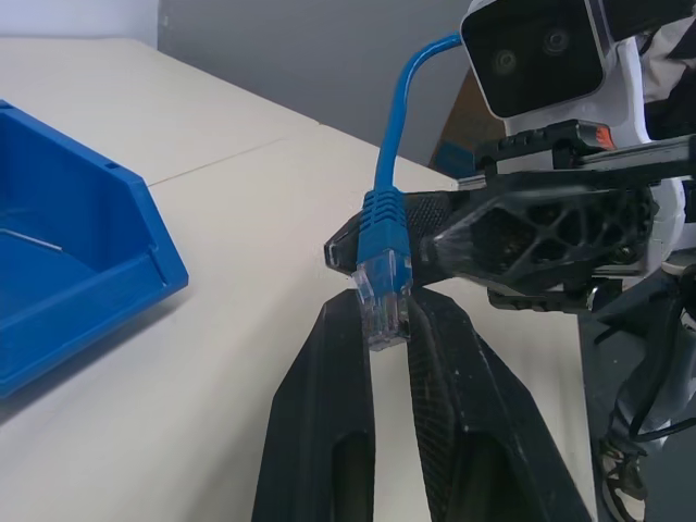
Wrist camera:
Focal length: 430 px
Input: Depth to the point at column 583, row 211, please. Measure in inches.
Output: approx. 4.3 in
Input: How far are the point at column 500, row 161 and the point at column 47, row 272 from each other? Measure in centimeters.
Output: approx. 25.2 cm
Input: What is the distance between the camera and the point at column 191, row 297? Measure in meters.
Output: approx. 0.259 m
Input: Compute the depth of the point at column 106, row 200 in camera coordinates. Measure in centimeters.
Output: approx. 22.5 cm
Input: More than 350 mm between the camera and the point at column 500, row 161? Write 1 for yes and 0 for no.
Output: 0
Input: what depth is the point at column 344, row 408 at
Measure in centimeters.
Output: approx. 6.1 cm
